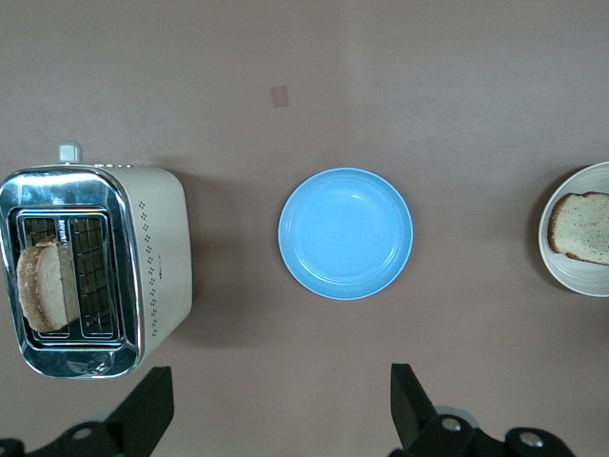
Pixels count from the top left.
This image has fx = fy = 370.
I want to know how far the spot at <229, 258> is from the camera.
586 mm
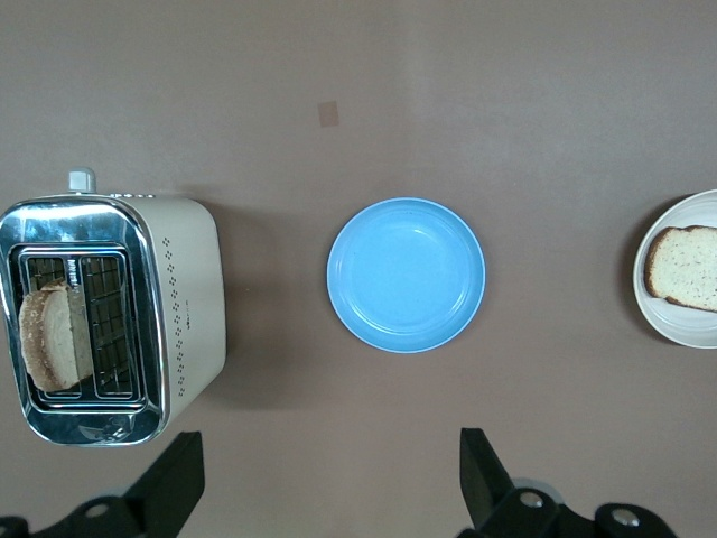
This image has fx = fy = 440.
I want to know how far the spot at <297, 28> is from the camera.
529 mm
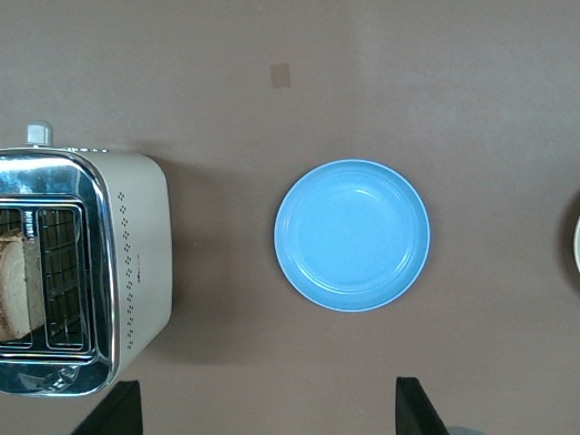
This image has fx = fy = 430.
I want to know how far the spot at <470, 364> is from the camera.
585 mm
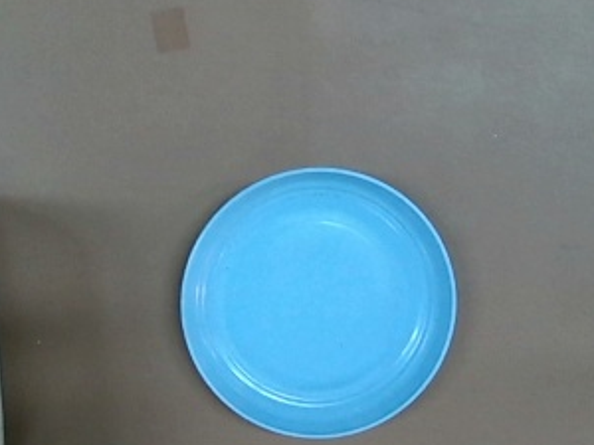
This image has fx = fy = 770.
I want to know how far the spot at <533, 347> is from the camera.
591 mm
